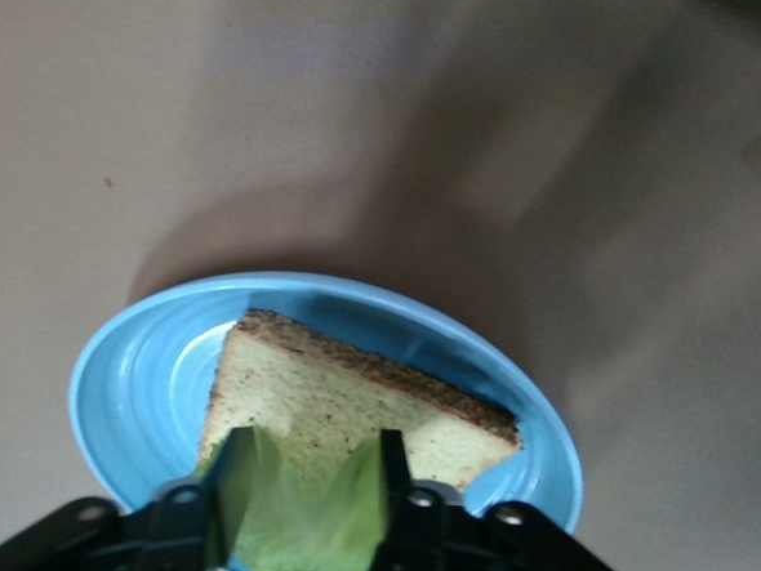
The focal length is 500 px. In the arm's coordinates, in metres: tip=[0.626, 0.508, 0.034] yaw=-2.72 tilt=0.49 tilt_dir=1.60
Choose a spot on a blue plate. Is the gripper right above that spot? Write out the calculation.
Blue plate: at (143, 374)
Where the gripper would land: (332, 410)
Offset right in the picture ≈ -0.077 m
Offset up in the picture ≈ 0.001 m
Picture right, in the arm's axes = (cos(yaw), sin(yaw)) = (cos(-2.72), sin(-2.72)) = (-0.912, -0.409)
Picture up, in the arm's axes = (-sin(yaw), cos(yaw)) = (0.409, -0.912)
Move = offset right * picture right + offset up * picture up = -0.077 * (-0.912, -0.409) + 0.001 * (0.409, -0.912) = (0.071, 0.031) m
New position = tip + move = (0.626, 0.508) + (0.071, 0.031) = (0.697, 0.539) m
Length of the move = sqrt(0.071^2 + 0.031^2) = 0.077 m
Lined up (within 0.02 m)? 0.077 >= 0.02, so no
